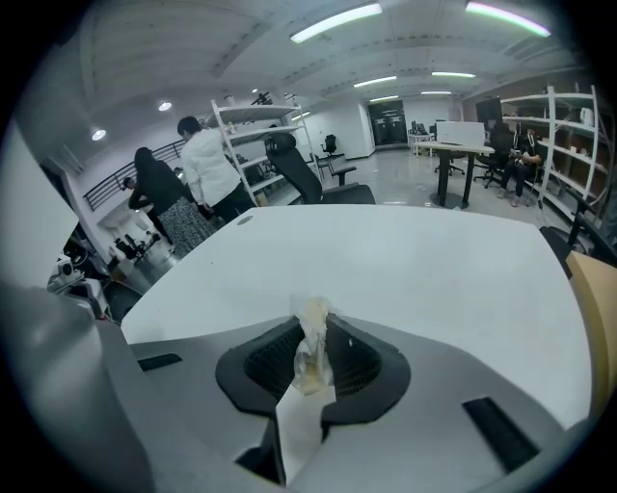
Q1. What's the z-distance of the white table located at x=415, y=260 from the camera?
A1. 0.155m from the camera.

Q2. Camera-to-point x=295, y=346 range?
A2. Point x=295, y=346 sits about 0.093m away.

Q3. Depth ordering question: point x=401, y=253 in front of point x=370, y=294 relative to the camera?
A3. no

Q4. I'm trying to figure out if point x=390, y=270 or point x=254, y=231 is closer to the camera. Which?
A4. That's point x=390, y=270.

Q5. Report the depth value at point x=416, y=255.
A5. Close to 0.160m.

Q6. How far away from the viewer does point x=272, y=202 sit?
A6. I'd say 2.734m.

